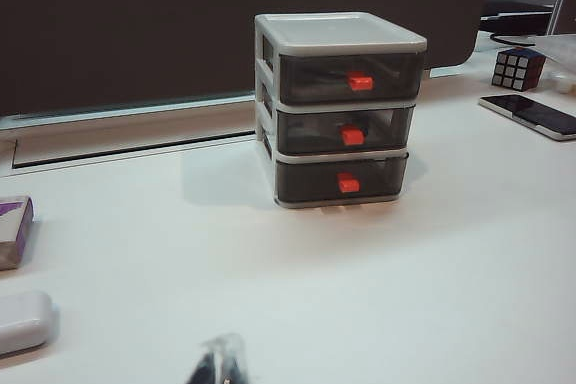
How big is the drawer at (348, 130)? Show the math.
Physical size: about 12.6 cm
Edges: (277, 133), (408, 129)
Size in pixels = sqrt((408 - 277)^2 + (133 - 129)^2) = 131 px
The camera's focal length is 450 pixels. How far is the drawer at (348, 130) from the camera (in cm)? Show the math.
Distance = focal length * physical size / size in pixels = 450 * 12.6 / 131 = 43.3 cm
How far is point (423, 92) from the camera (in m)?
0.797
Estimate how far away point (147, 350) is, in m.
0.296
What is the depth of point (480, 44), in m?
1.139
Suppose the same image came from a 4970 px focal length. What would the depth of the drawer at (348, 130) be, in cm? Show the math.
Distance = focal length * physical size / size in pixels = 4970 * 12.6 / 131 = 478.0 cm
